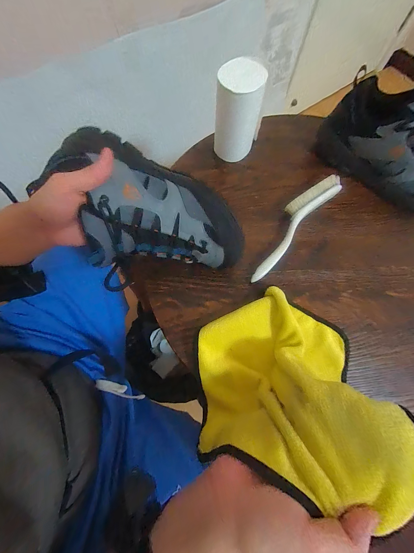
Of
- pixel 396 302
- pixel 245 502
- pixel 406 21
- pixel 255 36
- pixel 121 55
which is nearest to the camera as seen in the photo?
pixel 245 502

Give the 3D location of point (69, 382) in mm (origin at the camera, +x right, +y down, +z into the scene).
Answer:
(-213, 164, 336)

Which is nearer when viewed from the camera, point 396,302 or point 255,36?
point 396,302

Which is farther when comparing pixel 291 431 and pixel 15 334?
pixel 15 334

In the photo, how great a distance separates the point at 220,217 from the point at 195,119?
0.972 m

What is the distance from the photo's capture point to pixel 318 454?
189 millimetres

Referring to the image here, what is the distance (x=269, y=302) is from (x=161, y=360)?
0.525 meters

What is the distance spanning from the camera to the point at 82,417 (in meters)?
0.336

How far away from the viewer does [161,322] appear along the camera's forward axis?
1.120ft

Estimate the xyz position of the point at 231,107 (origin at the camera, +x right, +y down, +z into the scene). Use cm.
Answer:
(3.8, -26.4, 34.1)

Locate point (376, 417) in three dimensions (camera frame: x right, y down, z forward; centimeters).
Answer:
(14.9, 12.3, 19.1)

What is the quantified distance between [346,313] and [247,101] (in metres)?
0.359

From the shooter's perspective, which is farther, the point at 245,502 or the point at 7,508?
the point at 7,508

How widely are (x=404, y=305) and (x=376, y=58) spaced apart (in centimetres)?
189.4

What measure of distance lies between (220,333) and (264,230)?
199mm

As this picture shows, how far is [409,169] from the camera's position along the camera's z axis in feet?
1.167

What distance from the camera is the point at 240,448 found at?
0.696 feet

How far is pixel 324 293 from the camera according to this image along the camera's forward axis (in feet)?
1.161

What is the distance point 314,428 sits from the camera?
0.201 m

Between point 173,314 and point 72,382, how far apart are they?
18.9cm

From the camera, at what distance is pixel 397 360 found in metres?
0.324

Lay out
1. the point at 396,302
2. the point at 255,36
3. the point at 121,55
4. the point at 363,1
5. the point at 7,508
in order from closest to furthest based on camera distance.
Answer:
the point at 7,508 → the point at 396,302 → the point at 121,55 → the point at 255,36 → the point at 363,1

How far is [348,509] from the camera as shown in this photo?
0.550 ft
